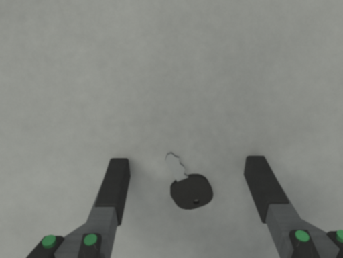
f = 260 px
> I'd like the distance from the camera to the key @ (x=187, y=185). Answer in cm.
15.0 cm
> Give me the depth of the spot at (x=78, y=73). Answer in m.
0.120 m
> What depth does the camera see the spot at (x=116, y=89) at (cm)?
12.4 cm
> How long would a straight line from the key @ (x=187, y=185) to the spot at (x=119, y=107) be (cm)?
5.9 cm
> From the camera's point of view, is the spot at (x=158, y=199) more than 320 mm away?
nope
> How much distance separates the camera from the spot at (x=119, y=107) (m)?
0.129 m
